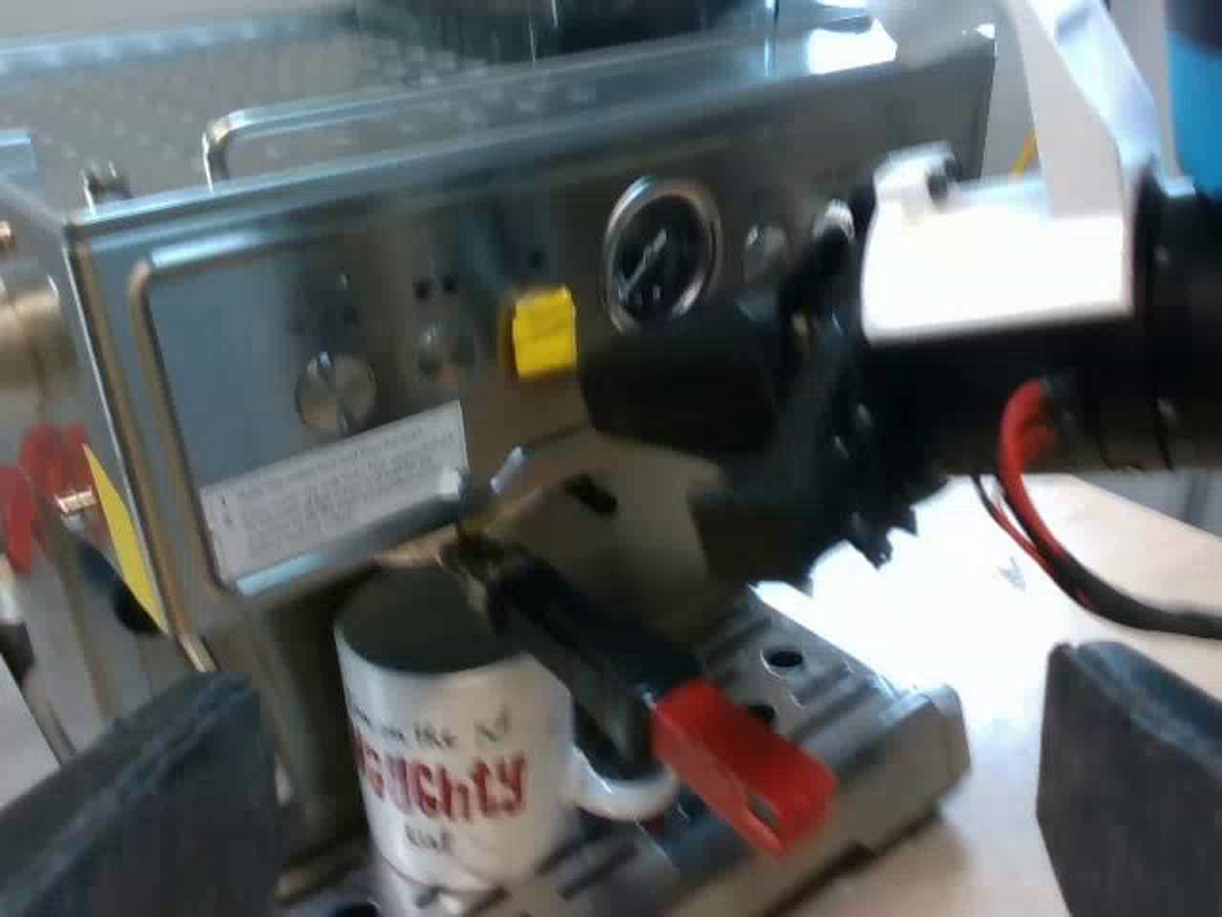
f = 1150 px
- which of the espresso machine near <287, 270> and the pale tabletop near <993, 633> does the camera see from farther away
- The pale tabletop is further.
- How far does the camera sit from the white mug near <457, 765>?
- It's 39.3 centimetres away.
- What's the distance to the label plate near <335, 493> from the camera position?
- Roughly 28.5 centimetres from the viewpoint.
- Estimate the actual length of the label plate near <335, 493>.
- Looks like 6.9 centimetres.
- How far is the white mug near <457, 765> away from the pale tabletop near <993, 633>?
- Roughly 35.7 centimetres.
